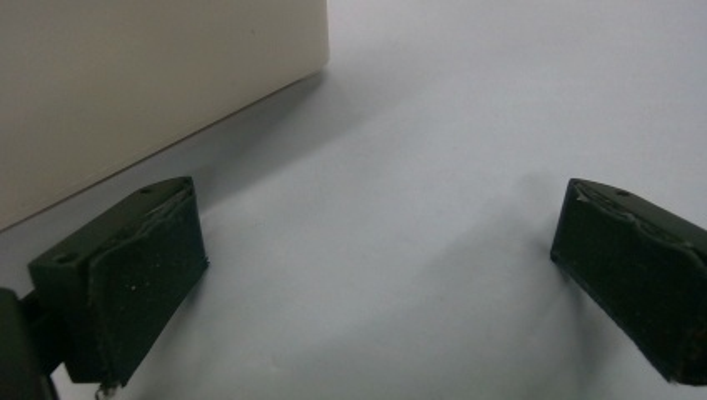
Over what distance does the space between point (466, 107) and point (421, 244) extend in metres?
0.050

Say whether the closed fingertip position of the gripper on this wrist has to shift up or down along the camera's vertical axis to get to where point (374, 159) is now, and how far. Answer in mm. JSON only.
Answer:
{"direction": "up", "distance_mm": 20}

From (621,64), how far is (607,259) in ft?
0.318

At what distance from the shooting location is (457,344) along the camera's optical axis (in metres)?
0.087

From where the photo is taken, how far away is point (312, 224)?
9.9 cm

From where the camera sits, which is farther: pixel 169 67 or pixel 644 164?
pixel 644 164

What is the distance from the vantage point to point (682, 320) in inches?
2.28

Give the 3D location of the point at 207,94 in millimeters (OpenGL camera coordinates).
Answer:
(-40, 29, -99)

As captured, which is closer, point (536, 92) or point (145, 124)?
point (145, 124)

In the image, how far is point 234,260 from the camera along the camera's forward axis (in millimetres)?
94

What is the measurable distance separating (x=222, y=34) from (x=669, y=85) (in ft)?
0.479

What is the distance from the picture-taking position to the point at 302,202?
10.1 centimetres

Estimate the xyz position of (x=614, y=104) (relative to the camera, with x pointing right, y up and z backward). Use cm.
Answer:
(8.7, 3.2, -12.0)

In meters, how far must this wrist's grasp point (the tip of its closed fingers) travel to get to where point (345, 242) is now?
0.021

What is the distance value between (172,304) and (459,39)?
12.2cm

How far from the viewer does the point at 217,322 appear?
0.088 m

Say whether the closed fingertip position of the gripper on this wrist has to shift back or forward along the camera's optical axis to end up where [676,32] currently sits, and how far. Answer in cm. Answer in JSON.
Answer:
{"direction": "forward", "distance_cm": 2.2}

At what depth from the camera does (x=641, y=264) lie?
61 mm

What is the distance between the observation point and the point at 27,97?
0.073m

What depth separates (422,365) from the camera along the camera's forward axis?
0.085m

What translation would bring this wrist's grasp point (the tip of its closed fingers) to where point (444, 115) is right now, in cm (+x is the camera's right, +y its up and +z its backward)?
(1.9, 3.4, -0.2)

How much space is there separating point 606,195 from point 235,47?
0.299ft

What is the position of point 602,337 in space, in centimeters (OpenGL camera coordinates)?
(5.6, -3.1, -8.1)

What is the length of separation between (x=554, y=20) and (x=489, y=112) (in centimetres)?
5.4

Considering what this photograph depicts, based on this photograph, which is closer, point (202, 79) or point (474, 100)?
point (202, 79)
